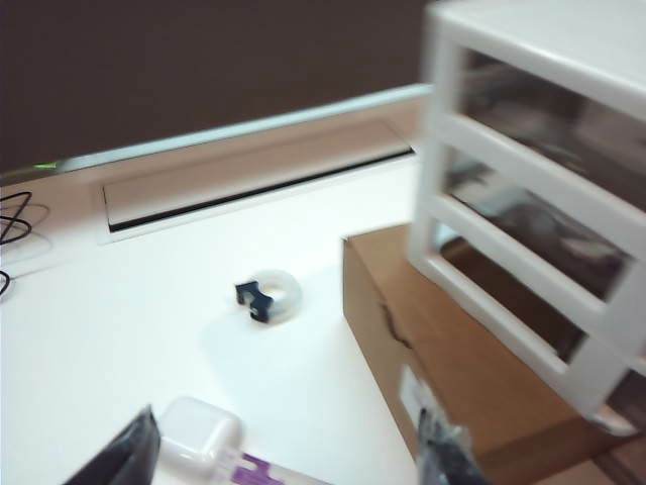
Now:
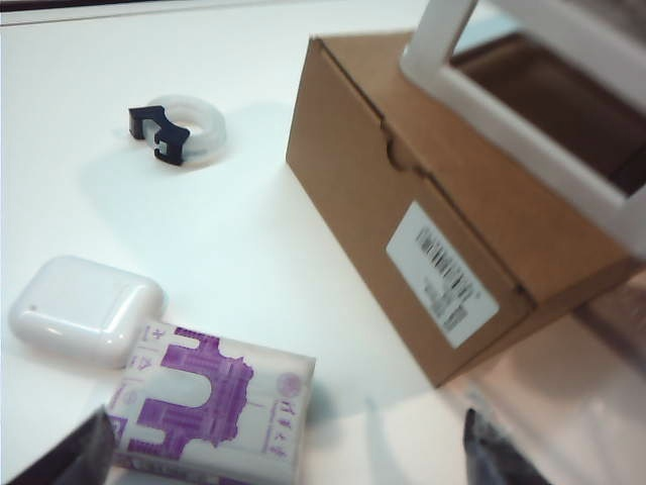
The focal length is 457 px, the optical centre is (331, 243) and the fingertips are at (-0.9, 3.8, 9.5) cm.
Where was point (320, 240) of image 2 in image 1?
[361, 380]
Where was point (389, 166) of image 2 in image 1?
[390, 335]
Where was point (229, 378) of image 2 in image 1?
out of view
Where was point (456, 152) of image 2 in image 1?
[438, 324]
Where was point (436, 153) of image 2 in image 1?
[420, 327]
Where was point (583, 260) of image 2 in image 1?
[528, 420]
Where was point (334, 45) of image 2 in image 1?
[359, 243]
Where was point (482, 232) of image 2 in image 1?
[443, 395]
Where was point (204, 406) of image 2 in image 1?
out of view
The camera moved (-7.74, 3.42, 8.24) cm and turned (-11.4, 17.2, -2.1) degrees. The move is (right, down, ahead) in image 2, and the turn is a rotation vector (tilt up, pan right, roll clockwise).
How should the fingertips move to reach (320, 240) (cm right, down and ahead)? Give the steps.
Same point in image 1: (361, 380)
Lens distortion: small
Without the rotation = (361, 380) rotated by (11.4, -17.2, 2.1) degrees = (219, 285)
Parallax in x = 219 - 320 = -101 px
Pixels from centre = 219 - 331 = -112 px
Depth = (focal length * move right - pixels from centre * move ahead) / parallax = (457 * (-7.74) - (-112) * 8.24) / (-101) = (-3537.18 - (-922.88)) / (-101) = -2614.3 / (-101) = 25.9 cm
Right of the camera = (x - centre x) * depth / focal length = (320 - 331) * 25.9 / 457 = -0.6 cm
Down from the camera = (y - centre y) * depth / focal length = (240 - 243) * 25.9 / 457 = -0.2 cm
From the fingertips = (right, down, depth) - fingertips = (-0.6, -0.2, 25.9) - (-0.9, 3.8, 9.5) = (0.3, -4.0, 16.4) cm
Is that point where the fingertips would close? no
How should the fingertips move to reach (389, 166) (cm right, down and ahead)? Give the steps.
Same point in image 1: (390, 335)
Lens distortion: small
Without the rotation = (390, 335) rotated by (11.4, -17.2, 2.1) degrees = (250, 242)
Parallax in x = 250 - 389 = -139 px
Pixels from centre = 250 - 331 = -81 px
Depth = (focal length * move right - pixels from centre * move ahead) / parallax = (457 * (-7.74) - (-81) * 8.24) / (-139) = (-3537.18 - (-667.44)) / (-139) = -2869.74 / (-139) = 20.6 cm
Right of the camera = (x - centre x) * depth / focal length = (389 - 331) * 20.6 / 457 = 2.6 cm
Down from the camera = (y - centre y) * depth / focal length = (166 - 243) * 20.6 / 457 = -3.5 cm
From the fingertips = (right, down, depth) - fingertips = (2.6, -3.5, 20.6) - (-0.9, 3.8, 9.5) = (3.5, -7.3, 11.1) cm
Is that point where the fingertips would close? no
